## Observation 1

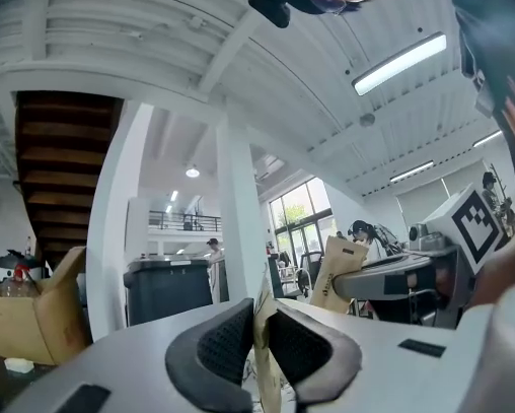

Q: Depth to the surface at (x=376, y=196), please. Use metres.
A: 4.67 m
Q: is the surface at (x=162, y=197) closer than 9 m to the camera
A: Yes
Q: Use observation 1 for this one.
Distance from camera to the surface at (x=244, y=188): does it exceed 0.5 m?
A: Yes
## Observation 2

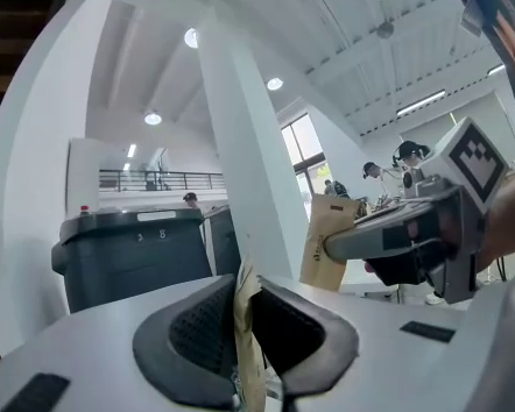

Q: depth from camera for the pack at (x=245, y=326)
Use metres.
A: 0.10 m
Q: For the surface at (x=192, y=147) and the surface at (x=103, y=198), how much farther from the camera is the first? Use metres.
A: 2.17 m
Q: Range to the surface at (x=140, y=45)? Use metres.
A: 2.34 m
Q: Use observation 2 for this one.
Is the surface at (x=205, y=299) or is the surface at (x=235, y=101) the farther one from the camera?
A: The surface at (x=235, y=101)
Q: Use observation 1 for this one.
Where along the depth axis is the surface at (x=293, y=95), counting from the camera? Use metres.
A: 1.56 m
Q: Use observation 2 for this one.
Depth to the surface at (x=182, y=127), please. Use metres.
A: 5.88 m
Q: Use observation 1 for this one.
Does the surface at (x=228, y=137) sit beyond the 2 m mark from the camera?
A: No
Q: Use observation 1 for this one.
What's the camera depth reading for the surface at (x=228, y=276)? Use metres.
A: 1.00 m
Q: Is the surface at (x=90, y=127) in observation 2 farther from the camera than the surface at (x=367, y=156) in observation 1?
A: Yes
